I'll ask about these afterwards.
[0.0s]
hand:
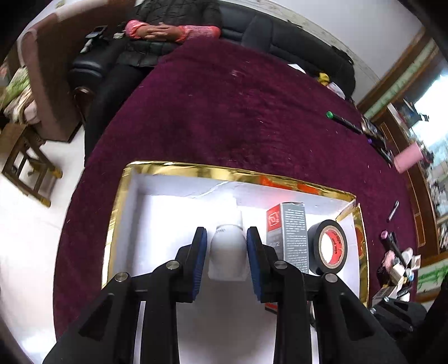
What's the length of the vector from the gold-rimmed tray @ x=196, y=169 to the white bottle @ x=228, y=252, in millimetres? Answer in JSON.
{"estimate_mm": 59}
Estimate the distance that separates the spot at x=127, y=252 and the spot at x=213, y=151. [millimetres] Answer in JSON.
{"estimate_mm": 124}
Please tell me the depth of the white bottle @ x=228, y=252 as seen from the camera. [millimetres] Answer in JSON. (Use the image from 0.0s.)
{"estimate_mm": 107}
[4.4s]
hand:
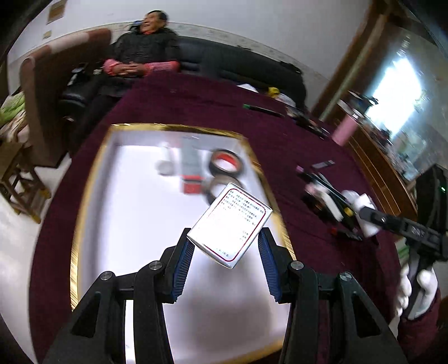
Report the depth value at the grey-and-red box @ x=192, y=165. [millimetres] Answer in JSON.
{"estimate_mm": 235}
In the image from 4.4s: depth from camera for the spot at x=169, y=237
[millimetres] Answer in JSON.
{"estimate_mm": 191}
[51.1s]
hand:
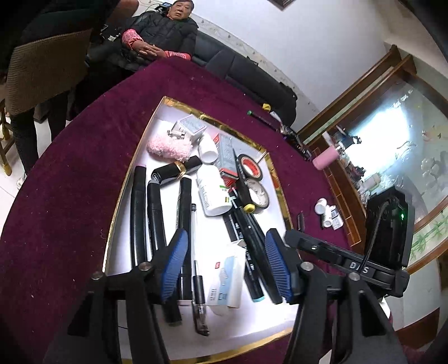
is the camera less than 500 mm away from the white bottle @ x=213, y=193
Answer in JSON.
{"estimate": true}
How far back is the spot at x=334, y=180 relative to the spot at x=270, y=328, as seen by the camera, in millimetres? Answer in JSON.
{"estimate_mm": 1015}
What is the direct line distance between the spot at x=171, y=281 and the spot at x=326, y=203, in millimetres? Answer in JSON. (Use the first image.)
{"estimate_mm": 158}
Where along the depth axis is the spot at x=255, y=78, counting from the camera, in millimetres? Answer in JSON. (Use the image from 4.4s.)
{"estimate_mm": 1233}
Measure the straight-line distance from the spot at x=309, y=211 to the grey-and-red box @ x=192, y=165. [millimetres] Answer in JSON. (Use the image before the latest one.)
{"estimate_mm": 229}
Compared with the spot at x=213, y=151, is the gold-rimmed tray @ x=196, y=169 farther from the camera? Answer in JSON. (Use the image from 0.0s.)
{"estimate": false}
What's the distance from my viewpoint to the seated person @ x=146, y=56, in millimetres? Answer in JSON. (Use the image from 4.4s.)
{"estimate_mm": 749}
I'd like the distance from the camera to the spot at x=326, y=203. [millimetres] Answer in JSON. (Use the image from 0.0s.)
{"estimate_mm": 155}
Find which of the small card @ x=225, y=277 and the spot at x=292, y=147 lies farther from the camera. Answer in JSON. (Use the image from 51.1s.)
{"estimate": "spot at x=292, y=147"}
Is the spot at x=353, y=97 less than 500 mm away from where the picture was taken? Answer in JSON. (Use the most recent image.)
{"estimate": false}
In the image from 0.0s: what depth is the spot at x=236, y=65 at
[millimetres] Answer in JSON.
{"estimate_mm": 268}
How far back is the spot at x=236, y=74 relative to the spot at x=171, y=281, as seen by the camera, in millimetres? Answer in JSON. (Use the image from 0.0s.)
{"estimate_mm": 182}
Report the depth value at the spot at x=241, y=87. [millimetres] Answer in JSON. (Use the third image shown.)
{"estimate_mm": 1312}
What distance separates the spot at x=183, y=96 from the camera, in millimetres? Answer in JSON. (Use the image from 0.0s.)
{"estimate_mm": 192}
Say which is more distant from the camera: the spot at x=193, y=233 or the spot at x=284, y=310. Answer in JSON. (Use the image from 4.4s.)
{"estimate": "spot at x=284, y=310"}
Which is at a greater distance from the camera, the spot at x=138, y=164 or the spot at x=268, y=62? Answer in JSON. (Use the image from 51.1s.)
{"estimate": "spot at x=268, y=62"}
